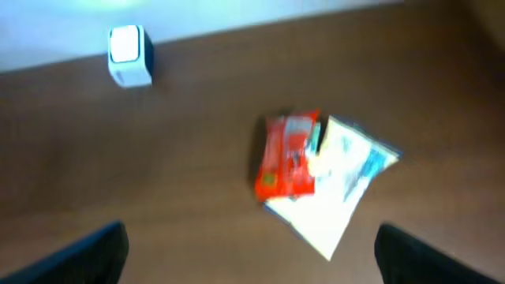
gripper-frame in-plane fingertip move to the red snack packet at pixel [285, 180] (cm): right: 5, down: 16
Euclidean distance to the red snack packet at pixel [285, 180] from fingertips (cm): 32
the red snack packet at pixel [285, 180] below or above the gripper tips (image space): above
